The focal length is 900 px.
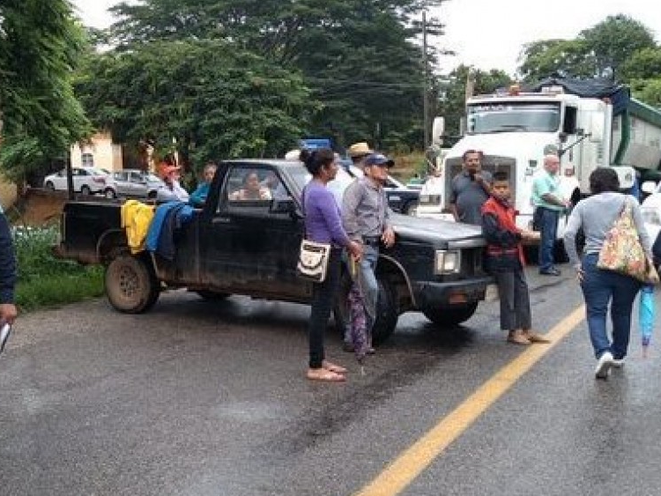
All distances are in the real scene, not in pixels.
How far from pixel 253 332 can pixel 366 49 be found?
31.0 metres

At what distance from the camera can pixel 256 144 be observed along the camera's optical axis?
75.7ft

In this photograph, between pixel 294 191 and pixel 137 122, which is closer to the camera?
pixel 294 191

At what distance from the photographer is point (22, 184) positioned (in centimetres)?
2746

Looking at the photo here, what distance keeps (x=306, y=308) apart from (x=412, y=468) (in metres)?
5.19

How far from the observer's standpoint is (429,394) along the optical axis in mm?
6186

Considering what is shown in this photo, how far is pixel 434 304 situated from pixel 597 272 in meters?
1.43

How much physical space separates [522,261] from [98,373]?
3.66 meters

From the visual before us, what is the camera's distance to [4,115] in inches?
417

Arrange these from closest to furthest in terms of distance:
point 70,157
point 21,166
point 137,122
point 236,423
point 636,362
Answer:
point 236,423 → point 636,362 → point 70,157 → point 21,166 → point 137,122

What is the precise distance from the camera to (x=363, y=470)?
4691mm

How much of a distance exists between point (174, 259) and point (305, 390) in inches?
121

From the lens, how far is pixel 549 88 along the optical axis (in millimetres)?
17213

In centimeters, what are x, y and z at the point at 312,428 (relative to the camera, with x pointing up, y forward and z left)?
(-109, 544, 11)

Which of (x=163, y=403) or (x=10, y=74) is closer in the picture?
(x=163, y=403)

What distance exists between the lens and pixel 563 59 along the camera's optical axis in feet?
219

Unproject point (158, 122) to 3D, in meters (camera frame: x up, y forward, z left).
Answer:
(3.33, 24.03, 4.59)

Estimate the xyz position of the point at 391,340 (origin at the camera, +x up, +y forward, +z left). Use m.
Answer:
(-0.82, 8.01, -0.54)

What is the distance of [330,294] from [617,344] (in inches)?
85.5

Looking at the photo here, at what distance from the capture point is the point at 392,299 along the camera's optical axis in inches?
303

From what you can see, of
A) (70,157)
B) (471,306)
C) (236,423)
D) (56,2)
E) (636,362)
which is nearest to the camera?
(236,423)

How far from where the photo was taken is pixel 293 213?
317 inches

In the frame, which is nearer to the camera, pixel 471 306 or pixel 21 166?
pixel 471 306
